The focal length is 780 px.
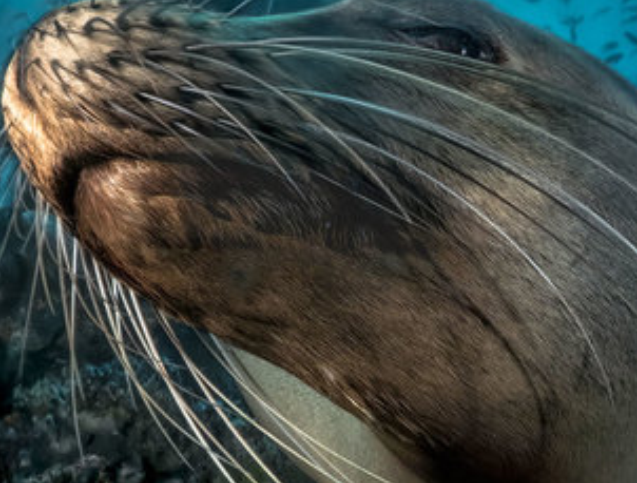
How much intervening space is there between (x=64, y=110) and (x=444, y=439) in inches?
41.4

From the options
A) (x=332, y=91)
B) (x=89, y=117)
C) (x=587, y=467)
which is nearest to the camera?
(x=89, y=117)

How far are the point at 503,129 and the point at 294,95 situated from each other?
538 mm

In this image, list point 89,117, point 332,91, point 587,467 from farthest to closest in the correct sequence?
1. point 587,467
2. point 332,91
3. point 89,117

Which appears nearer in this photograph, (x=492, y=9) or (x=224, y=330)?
(x=224, y=330)

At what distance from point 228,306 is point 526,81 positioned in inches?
28.3

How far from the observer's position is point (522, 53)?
196 centimetres

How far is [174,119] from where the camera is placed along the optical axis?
1.24 m

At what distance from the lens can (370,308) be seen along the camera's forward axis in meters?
1.49

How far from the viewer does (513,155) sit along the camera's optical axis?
1.68 metres

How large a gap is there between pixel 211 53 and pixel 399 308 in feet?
1.90

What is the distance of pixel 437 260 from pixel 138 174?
1.94 feet

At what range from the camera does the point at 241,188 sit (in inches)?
51.2

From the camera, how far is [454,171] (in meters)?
1.56

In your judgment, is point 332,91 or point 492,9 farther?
point 492,9

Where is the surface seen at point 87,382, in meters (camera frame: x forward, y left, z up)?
(4.00, 1.20, -0.73)

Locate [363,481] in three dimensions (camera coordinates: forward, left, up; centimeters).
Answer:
(228, -13, -71)

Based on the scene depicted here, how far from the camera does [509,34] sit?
197cm

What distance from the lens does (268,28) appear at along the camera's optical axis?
4.93 feet

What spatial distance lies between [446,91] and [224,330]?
670 mm

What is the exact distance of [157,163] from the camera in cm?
125

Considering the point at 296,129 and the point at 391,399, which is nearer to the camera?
the point at 296,129

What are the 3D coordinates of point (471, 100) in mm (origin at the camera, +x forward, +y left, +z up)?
(1543, -294, 271)
